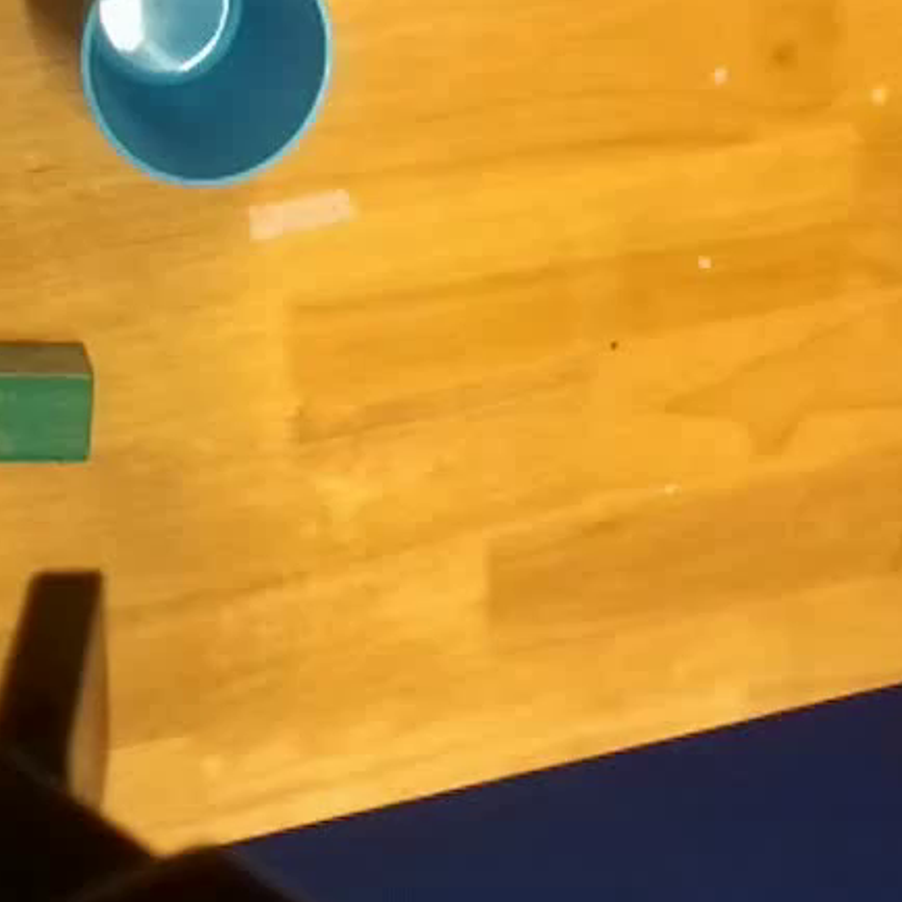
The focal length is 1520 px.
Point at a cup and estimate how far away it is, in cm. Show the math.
Pixel: (208, 30)
Endpoints: (82, 55), (331, 55)
Size in the image = 331 - 82 = 249 px
True size ≈ 8.3 cm
Distance = focal length * true size / size in the image = 1520 * 8.3 / 249 = 50.7 cm
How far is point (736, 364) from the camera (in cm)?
63.6
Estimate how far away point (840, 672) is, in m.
0.730
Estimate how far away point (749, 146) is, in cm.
59.1
